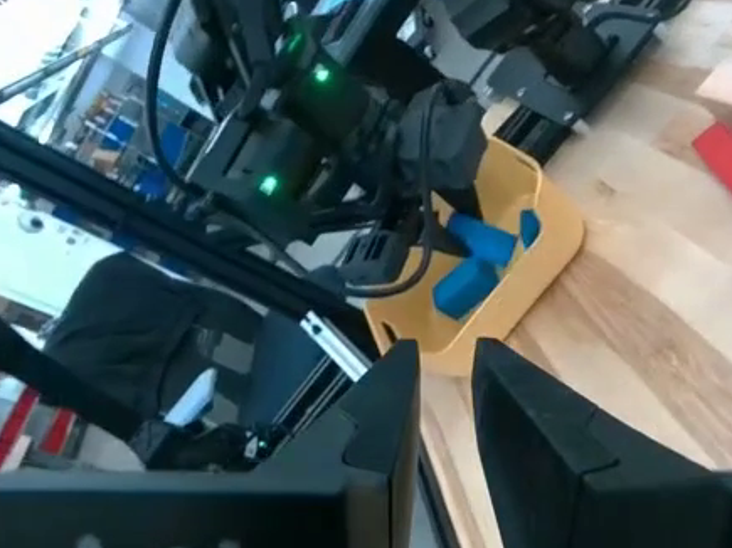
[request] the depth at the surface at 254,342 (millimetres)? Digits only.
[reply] 1974
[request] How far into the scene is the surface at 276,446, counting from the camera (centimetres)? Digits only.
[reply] 70.4
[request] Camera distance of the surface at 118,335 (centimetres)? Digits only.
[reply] 160.1
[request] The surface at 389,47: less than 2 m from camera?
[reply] Yes
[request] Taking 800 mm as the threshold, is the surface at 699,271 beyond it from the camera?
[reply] No
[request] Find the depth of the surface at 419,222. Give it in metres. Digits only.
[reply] 0.408
